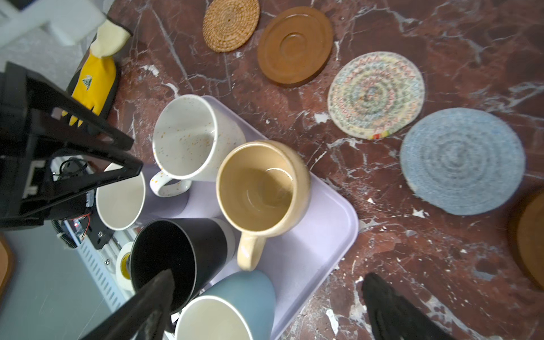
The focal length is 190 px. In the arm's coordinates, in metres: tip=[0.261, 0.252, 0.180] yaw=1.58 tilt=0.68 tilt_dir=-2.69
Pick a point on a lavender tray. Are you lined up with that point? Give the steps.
Lavender tray: at (303, 254)
Going straight down, the gripper lands at: (307, 231)
Gap right in the image ≈ -0.005 m
Gap up in the image ≈ -0.028 m
Image right, in the arm's axes = (cos(yaw), sin(yaw)) = (cos(1.58), sin(1.58)) = (-0.009, 1.000)
Image up, in the arm's axes = (-sin(yaw), cos(yaw)) = (-1.000, -0.009)
Move = gap right · image right + gap up · image up = -0.005 · (-0.009, 1.000) + (-0.028) · (-1.000, -0.009) = (0.028, -0.005) m
Target = tip + move = (0.261, 0.252) + (0.028, -0.005) = (0.289, 0.247) m
Distance to move = √(0.028² + (-0.005)²) = 0.028 m
Lined up (within 0.02 m)? 0.028 ≥ 0.02, so no
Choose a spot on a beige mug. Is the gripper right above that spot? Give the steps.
Beige mug: at (263, 176)
Going straight down, the gripper lands at: (307, 231)
Gap right in the image ≈ -0.053 m
Gap up in the image ≈ 0.066 m
Image right, in the arm's axes = (cos(yaw), sin(yaw)) = (cos(1.58), sin(1.58)) = (-0.009, 1.000)
Image up, in the arm's axes = (-sin(yaw), cos(yaw)) = (-1.000, -0.009)
Move = gap right · image right + gap up · image up = -0.053 · (-0.009, 1.000) + 0.066 · (-1.000, -0.009) = (-0.066, -0.054) m
Target = tip + move = (0.261, 0.252) + (-0.066, -0.054) = (0.195, 0.198) m
Distance to move = √((-0.066)² + (-0.054)²) = 0.085 m
Lined up (within 0.02 m)? 0.085 ≥ 0.02, so no
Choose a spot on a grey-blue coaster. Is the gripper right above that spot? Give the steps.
Grey-blue coaster: at (461, 150)
Going straight down, the gripper lands at: (307, 231)
Gap right in the image ≈ 0.168 m
Gap up in the image ≈ 0.089 m
Image right, in the arm's axes = (cos(yaw), sin(yaw)) = (cos(1.58), sin(1.58)) = (-0.009, 1.000)
Image up, in the arm's axes = (-sin(yaw), cos(yaw)) = (-1.000, -0.009)
Move = gap right · image right + gap up · image up = 0.168 · (-0.009, 1.000) + 0.089 · (-1.000, -0.009) = (-0.091, 0.167) m
Target = tip + move = (0.261, 0.252) + (-0.091, 0.167) = (0.170, 0.419) m
Distance to move = √((-0.091)² + 0.167²) = 0.190 m
Lined up (within 0.02 m)? 0.190 ≥ 0.02, so no
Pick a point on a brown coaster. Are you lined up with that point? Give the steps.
Brown coaster: at (231, 18)
Going straight down, the gripper lands at: (307, 231)
Gap right in the image ≈ -0.118 m
Gap up in the image ≈ 0.319 m
Image right, in the arm's axes = (cos(yaw), sin(yaw)) = (cos(1.58), sin(1.58)) = (-0.009, 1.000)
Image up, in the arm's axes = (-sin(yaw), cos(yaw)) = (-1.000, -0.009)
Move = gap right · image right + gap up · image up = -0.118 · (-0.009, 1.000) + 0.319 · (-1.000, -0.009) = (-0.318, -0.121) m
Target = tip + move = (0.261, 0.252) + (-0.318, -0.121) = (-0.057, 0.131) m
Distance to move = √((-0.318)² + (-0.121)²) = 0.340 m
Lined up (within 0.02 m)? 0.340 ≥ 0.02, so no
